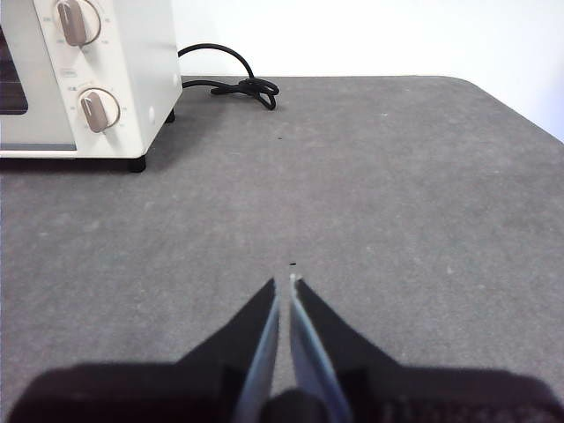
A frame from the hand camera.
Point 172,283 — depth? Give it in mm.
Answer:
295 millimetres.
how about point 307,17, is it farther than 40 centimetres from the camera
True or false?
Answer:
True.
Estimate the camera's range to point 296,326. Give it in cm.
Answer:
10.8 centimetres.
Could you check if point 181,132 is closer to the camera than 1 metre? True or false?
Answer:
True.
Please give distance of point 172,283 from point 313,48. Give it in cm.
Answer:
58.6 centimetres.
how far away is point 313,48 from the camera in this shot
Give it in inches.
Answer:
29.2 inches.
